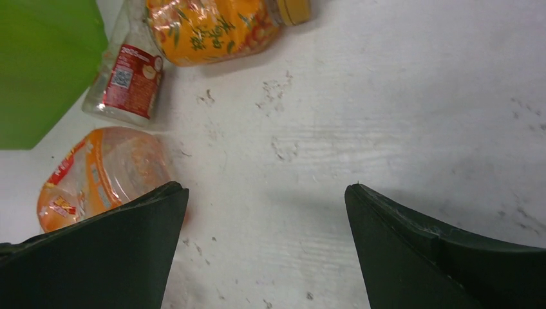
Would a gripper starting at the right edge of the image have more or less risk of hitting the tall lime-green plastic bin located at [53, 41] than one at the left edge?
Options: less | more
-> less
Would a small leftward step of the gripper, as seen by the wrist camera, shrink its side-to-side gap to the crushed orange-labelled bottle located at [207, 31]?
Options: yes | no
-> yes
